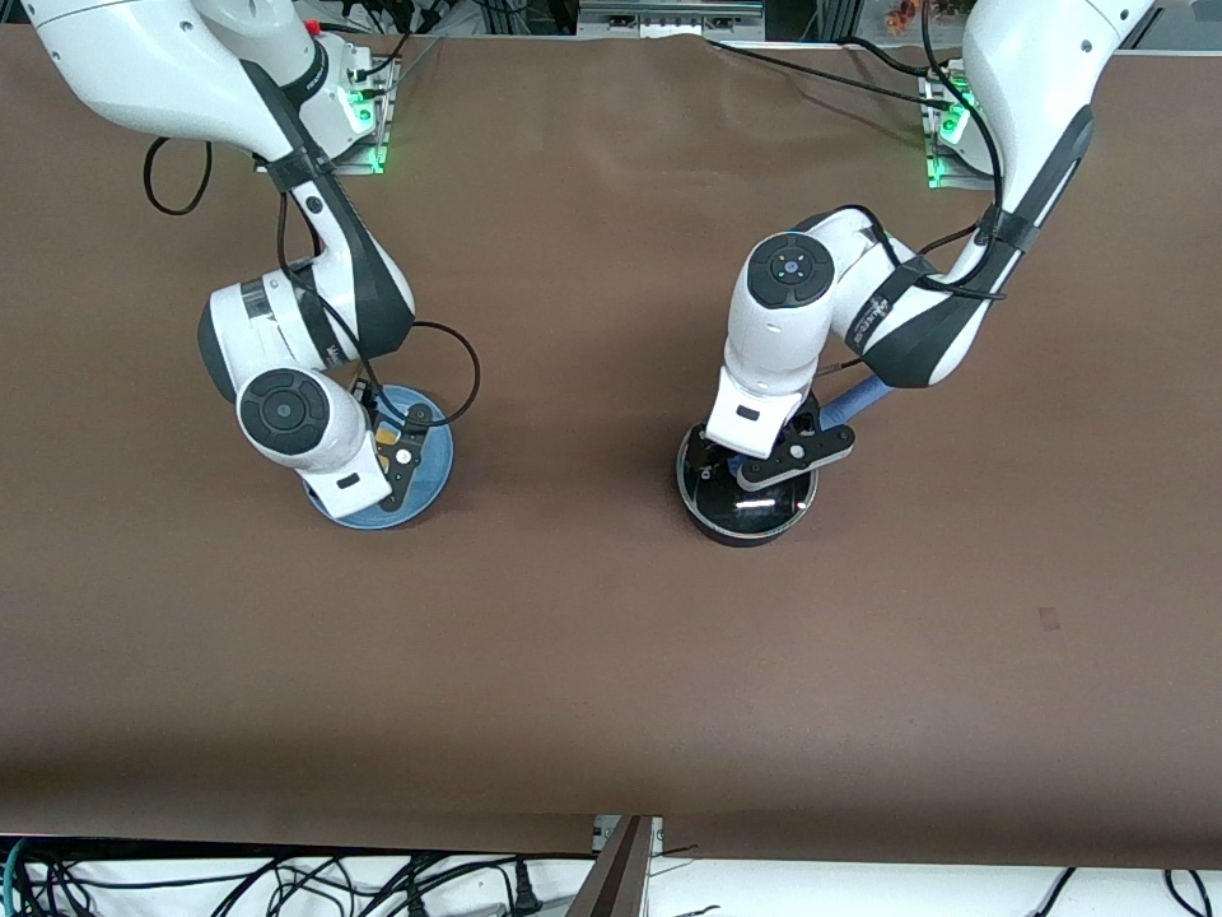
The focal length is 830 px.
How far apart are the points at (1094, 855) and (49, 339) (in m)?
1.51
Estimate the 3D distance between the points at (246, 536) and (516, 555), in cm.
35.1
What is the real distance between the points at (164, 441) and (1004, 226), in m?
1.05
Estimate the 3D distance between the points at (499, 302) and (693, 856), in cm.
76.5
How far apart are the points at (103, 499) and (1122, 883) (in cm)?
134.0
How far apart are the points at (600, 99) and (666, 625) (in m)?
0.81
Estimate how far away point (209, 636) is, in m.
1.03
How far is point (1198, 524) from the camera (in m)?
1.08
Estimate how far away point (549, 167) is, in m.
1.25
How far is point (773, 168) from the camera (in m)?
1.25
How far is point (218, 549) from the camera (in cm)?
106.8
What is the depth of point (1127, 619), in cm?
104.1
